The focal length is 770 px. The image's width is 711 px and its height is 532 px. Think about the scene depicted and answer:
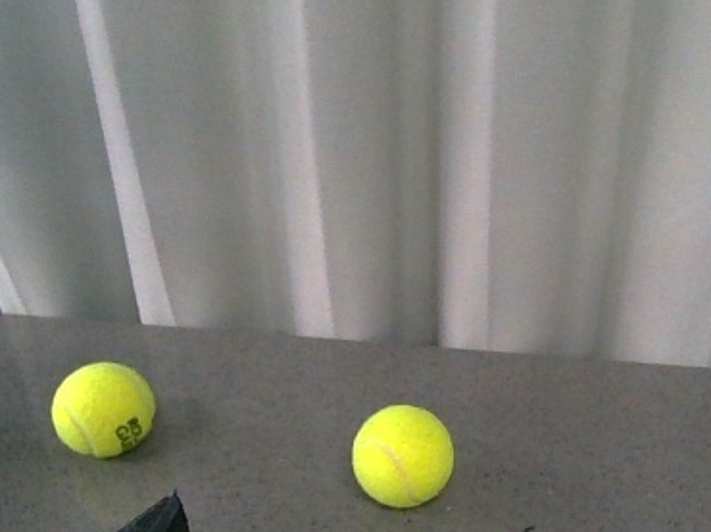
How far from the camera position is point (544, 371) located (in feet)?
2.197

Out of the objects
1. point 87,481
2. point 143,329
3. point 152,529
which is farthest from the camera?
point 143,329

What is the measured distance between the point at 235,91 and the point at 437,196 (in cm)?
19.2

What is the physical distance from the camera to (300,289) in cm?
73.4

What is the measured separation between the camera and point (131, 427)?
0.570m

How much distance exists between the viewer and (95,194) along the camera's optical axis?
74.5cm

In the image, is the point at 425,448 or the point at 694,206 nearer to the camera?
the point at 425,448

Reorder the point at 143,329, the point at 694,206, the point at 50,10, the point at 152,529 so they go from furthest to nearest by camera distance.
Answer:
the point at 143,329
the point at 50,10
the point at 694,206
the point at 152,529

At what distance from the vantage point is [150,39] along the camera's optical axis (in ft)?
2.120

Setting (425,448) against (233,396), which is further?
(233,396)

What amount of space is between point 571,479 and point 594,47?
331mm

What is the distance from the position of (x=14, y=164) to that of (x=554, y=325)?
1.683 ft

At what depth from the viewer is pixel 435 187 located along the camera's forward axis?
0.677 meters

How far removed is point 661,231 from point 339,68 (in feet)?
0.975

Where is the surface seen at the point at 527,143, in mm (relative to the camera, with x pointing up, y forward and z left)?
(99, 621, -139)

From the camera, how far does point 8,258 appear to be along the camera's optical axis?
771 mm

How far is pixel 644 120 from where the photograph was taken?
1.987 ft

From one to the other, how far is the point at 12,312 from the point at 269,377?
1.016ft

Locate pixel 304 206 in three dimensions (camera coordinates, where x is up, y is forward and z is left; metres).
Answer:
(0.050, 0.683, 0.043)

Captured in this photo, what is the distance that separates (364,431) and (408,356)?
20.3 centimetres

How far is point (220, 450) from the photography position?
58.4cm

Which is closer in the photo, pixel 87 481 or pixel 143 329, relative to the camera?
pixel 87 481

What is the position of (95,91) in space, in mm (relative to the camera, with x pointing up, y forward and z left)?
(140, 665, 210)
